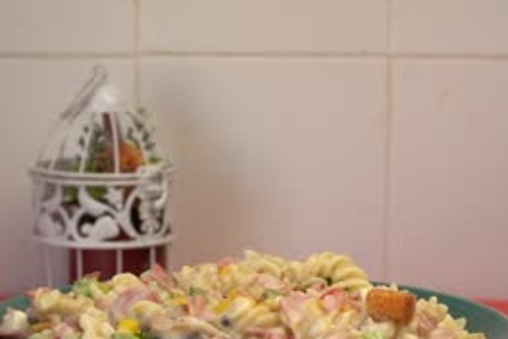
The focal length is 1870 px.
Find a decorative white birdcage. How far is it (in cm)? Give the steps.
Position in the image: (102, 183)
Edges: (99, 68), (106, 276)
Size in the image = √((106 − 99)² + (276 − 68)²) = 208 px
Real size ≈ 15.2 cm
Distance = focal length × real size / size in the image = 1870 × 15.2 / 208 = 136.7 cm
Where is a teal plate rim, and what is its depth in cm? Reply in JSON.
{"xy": [457, 309], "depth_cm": 101.8}
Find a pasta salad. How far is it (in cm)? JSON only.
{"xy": [241, 328], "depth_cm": 89.0}
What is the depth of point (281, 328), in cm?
89.6
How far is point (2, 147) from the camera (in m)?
1.506
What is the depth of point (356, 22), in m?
1.506
